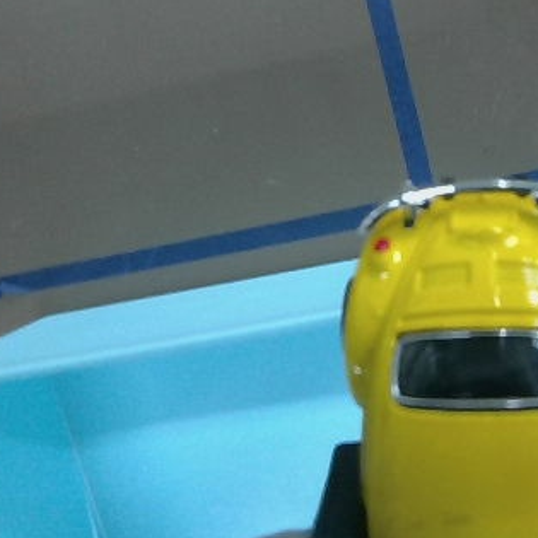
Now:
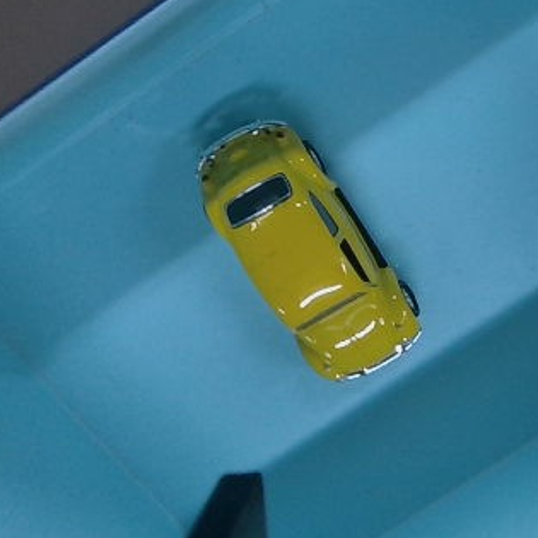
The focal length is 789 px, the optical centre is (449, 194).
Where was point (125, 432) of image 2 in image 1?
[141, 510]
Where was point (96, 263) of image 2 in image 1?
[176, 372]
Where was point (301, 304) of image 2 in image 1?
hidden
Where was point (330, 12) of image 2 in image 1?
hidden
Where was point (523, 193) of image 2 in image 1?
out of view
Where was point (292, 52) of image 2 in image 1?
hidden
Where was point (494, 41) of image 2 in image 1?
out of view
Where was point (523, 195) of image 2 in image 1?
out of view
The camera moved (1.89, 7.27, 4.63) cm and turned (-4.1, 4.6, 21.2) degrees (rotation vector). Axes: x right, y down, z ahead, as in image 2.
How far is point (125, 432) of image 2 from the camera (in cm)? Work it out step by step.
Match in image 1: (141, 510)
Lens distortion: small
Corrected for the turn = (141, 510) rotated by (4.1, -4.6, -21.2) degrees = (205, 555)
Disparity in y = 555 − 432 = 123 px
Pixels from centre = 555 − 194 = 361 px
Depth = (focal length × move down − pixels from centre × move ahead) / disparity = (789 × 7.27 − 361 × 4.63) / 123 = (5736.03 − 1671.43) / 123 = 4064.6 / 123 = 33.0 cm
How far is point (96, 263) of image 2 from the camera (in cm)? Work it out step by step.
Match in image 1: (176, 372)
Lens distortion: small
Corrected for the turn = (176, 372) rotated by (4.1, -4.6, -21.2) degrees = (185, 417)
Disparity in y = 417 − 263 = 154 px
Pixels from centre = 417 − 194 = 223 px
Depth = (focal length × move down − pixels from centre × move ahead) / disparity = (789 × 7.27 − 223 × 4.63) / 154 = (5736.03 − 1032.49) / 154 = 4703.54 / 154 = 30.5 cm
